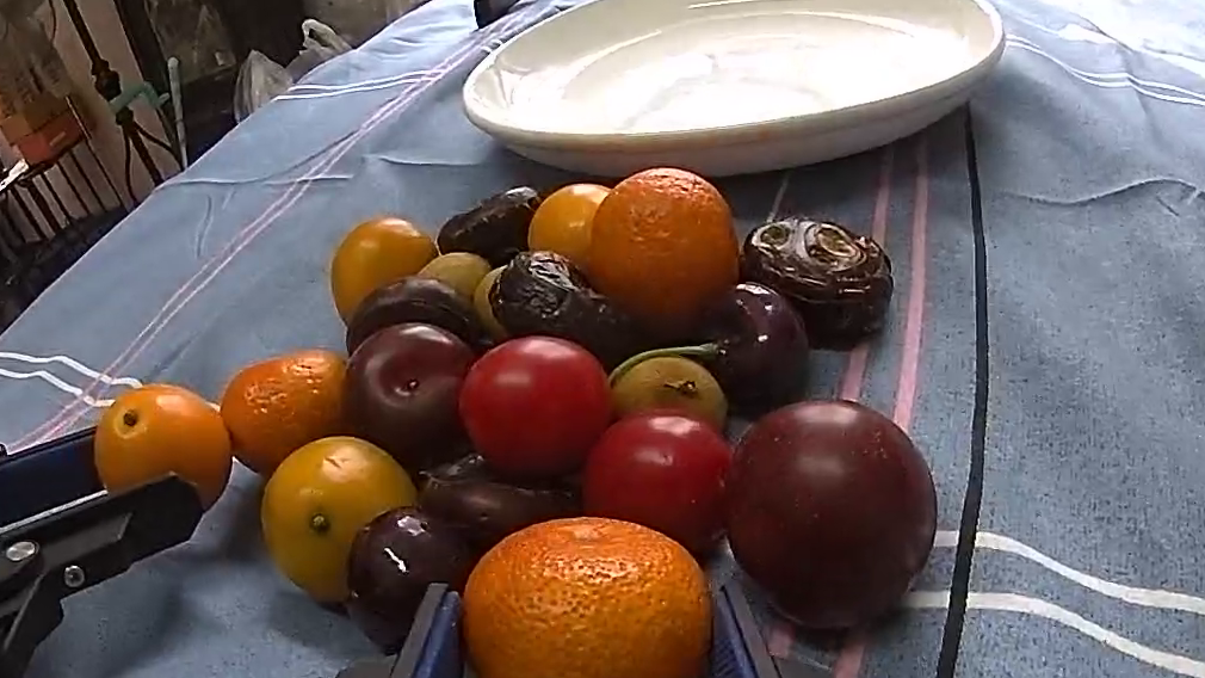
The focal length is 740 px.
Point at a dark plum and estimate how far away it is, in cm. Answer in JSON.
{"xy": [829, 515], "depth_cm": 11.4}
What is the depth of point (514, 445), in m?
0.150
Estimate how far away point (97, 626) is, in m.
0.160
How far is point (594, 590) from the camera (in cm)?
11.3
